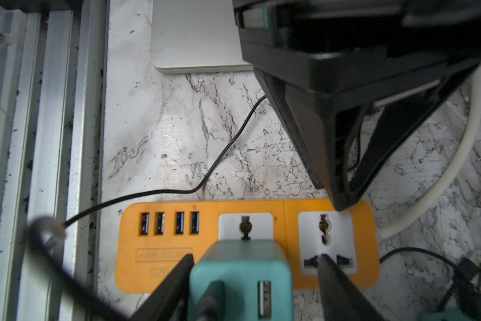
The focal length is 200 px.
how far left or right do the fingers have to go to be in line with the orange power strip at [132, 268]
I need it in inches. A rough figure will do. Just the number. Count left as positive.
3
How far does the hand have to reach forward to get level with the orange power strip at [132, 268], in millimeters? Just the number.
14
